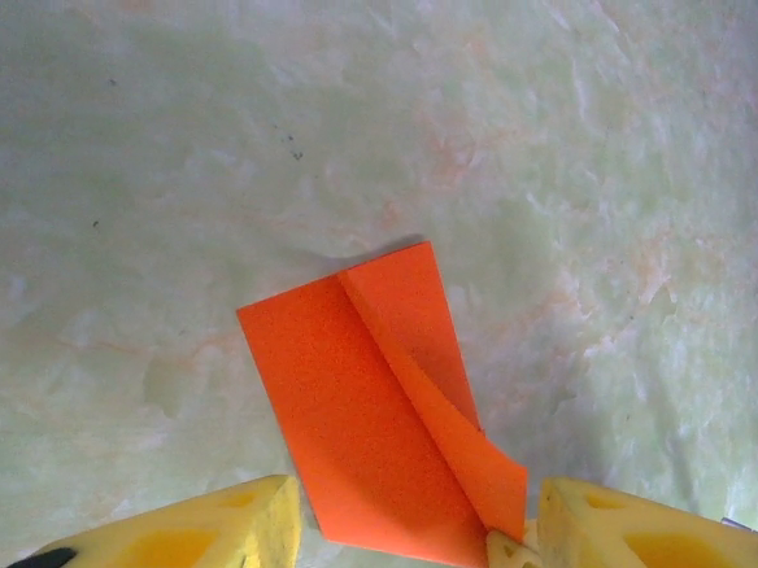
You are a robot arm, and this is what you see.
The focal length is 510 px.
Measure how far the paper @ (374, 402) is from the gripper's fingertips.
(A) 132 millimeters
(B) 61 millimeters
(A) 132 millimeters
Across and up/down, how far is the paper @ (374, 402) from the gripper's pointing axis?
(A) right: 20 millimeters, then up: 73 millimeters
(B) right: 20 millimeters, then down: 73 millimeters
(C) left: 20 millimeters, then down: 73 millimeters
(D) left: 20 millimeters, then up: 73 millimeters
(C) left: 20 millimeters, then down: 73 millimeters
